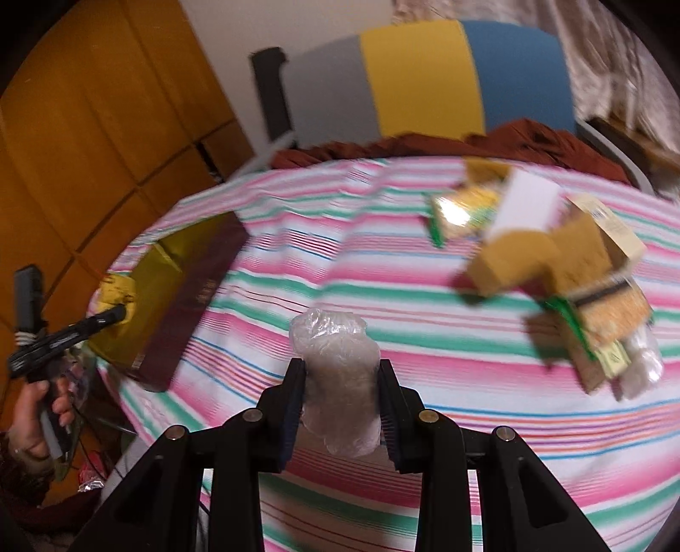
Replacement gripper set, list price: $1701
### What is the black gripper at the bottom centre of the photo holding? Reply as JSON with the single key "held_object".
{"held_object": "crumpled translucent plastic bundle"}

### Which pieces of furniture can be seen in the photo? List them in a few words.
A table and a chair

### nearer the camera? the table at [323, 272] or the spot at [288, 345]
The spot at [288, 345] is nearer.

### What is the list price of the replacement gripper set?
$1701

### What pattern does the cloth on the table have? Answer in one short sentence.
It has multicoloured stripes, including pink, green and white.

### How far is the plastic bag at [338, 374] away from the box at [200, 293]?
Around 24.8 centimeters, point to point.

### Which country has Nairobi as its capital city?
Kenya

